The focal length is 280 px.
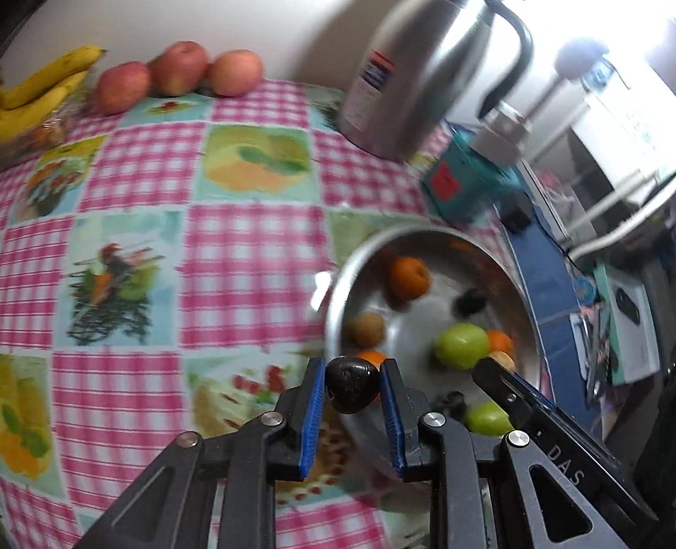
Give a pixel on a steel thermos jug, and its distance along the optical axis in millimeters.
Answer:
[417,62], 218 millimeters

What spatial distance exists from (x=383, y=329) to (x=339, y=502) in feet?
0.454

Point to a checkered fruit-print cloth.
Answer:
(161, 244)

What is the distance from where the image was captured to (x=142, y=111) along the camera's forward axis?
24.8 cm

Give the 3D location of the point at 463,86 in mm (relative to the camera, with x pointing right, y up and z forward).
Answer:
(137, 215, 241)

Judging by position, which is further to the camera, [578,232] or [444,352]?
[578,232]

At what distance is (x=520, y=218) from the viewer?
0.339 metres

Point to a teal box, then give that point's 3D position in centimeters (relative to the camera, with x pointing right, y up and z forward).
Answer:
(470,176), at (13.7, 10.5, 25.8)

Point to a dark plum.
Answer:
[351, 388]

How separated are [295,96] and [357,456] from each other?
427 millimetres

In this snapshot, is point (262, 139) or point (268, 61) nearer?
point (262, 139)

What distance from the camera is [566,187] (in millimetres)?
656

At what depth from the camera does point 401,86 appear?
9.58 inches

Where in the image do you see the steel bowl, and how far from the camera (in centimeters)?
(344, 281), 19.7 centimeters

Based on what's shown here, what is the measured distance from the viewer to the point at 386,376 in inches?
3.99

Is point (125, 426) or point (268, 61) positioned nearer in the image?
point (125, 426)

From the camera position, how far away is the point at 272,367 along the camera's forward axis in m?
0.188

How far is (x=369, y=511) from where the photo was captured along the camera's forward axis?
0.156 metres

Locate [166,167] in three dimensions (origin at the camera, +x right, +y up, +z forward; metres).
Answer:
(-0.168, 0.107, 0.223)

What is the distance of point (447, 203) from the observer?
0.302m

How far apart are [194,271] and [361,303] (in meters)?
0.136
